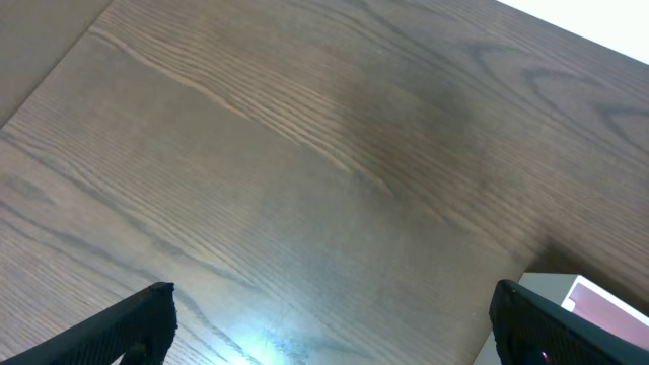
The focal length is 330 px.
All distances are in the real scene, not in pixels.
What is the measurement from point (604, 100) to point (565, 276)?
28.4 centimetres

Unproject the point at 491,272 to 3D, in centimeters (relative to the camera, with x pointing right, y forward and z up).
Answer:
(20.1, 40.0, -10.9)

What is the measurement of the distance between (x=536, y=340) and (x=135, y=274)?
0.440 meters

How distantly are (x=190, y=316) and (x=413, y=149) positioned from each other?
1.142 ft

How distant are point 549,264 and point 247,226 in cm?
37.6

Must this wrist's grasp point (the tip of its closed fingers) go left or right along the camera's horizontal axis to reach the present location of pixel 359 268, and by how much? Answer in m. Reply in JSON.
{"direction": "right", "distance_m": 0.041}

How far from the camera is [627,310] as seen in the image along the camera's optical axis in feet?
0.994

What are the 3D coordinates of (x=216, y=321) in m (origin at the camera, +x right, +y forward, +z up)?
(-0.131, 0.387, -0.164)

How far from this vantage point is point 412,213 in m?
0.418

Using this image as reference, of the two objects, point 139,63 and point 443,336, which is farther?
point 139,63

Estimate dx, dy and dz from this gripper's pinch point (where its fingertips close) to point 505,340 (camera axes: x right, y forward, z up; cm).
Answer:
(4.6, -1.2, -0.6)

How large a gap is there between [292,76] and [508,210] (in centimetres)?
34.1

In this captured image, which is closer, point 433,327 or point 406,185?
point 433,327

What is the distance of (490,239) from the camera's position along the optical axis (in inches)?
16.11

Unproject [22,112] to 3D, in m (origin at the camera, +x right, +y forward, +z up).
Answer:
(-0.425, 0.455, 0.099)

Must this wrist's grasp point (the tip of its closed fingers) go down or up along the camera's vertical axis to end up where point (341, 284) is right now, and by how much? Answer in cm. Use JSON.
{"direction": "down", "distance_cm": 8.9}

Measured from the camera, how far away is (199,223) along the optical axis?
41.6 cm

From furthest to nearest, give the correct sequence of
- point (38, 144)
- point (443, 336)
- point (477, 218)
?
1. point (38, 144)
2. point (477, 218)
3. point (443, 336)

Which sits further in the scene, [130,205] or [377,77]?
[377,77]

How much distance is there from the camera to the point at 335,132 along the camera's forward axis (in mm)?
446

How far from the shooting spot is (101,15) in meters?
0.495

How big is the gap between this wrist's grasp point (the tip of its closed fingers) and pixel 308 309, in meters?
0.318

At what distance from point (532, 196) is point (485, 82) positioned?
0.170 metres

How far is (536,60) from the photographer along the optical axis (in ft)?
1.551

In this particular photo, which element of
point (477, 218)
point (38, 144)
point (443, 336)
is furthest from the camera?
point (38, 144)

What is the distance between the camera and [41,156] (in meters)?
0.439

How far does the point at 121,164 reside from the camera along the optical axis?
0.436 meters
